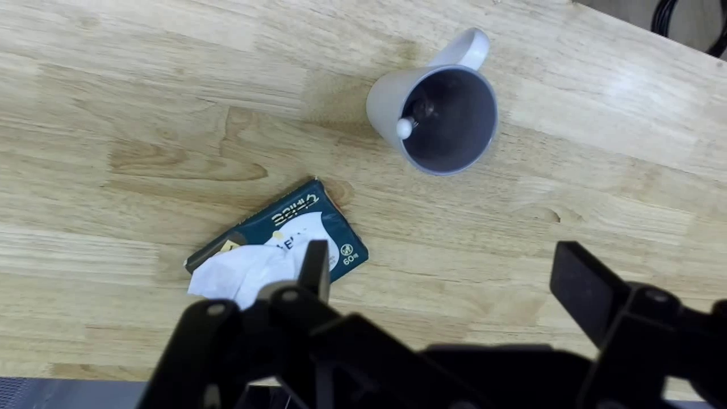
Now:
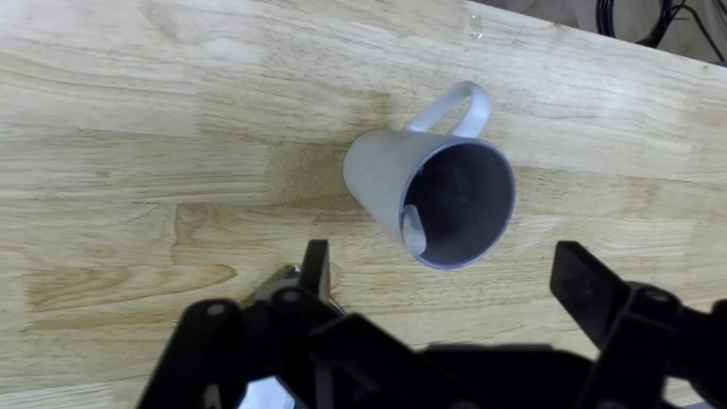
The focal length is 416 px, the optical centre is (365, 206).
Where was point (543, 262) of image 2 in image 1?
[536, 222]
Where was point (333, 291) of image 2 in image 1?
[344, 207]
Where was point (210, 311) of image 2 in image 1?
on the gripper
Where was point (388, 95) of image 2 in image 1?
[413, 43]
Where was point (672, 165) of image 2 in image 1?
[675, 153]
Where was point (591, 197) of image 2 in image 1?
[590, 169]
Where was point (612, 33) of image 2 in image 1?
hidden
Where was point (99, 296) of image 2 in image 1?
[160, 170]
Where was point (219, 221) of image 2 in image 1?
[260, 127]
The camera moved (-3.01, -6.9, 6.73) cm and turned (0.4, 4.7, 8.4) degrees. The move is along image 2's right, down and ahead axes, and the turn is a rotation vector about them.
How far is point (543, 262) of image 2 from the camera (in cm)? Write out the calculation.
Match in image 1: (536, 222)
Lens distortion: small
Corrected for the turn = (536, 222) rotated by (-0.4, -4.7, -8.4) degrees = (498, 202)
Parallax in y = 202 - 262 = -60 px
Pixels from centre = 202 - 206 = -4 px
Depth = (focal length * move down - pixels from centre * move ahead) / parallax = (416 * (-6.9) - (-4) * 6.73) / (-60) = (-2870.4 - (-26.92)) / (-60) = -2843.48 / (-60) = 47.4 cm
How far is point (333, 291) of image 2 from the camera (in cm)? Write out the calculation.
Match in image 1: (344, 207)
Lens distortion: small
Corrected for the turn = (344, 207) rotated by (-0.4, -4.7, -8.4) degrees = (310, 216)
Parallax in y = 216 - 291 = -75 px
Pixels from centre = 216 - 206 = 10 px
Depth = (focal length * move down - pixels from centre * move ahead) / parallax = (416 * (-6.9) - 10 * 6.73) / (-75) = (-2870.4 - 67.3) / (-75) = -2937.7 / (-75) = 39.2 cm
